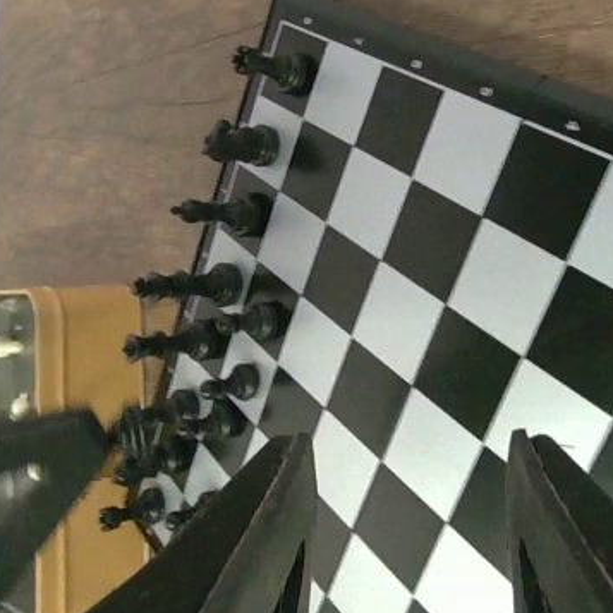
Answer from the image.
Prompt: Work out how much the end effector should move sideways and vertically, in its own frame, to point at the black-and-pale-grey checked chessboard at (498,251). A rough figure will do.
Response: 3 centimetres right, 2 centimetres down

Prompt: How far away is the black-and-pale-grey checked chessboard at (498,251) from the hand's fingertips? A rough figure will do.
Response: approx. 12 centimetres

